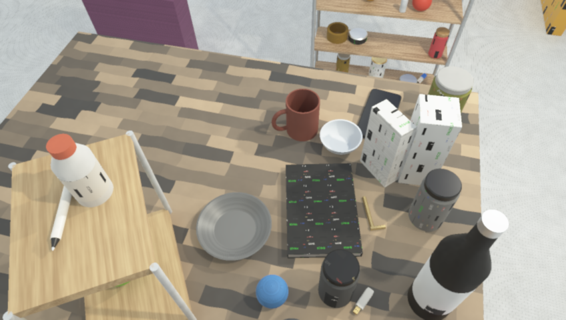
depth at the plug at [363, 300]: 73.1 cm
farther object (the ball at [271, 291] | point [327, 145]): Point [327, 145]
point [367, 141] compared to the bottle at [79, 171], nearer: The bottle at [79, 171]
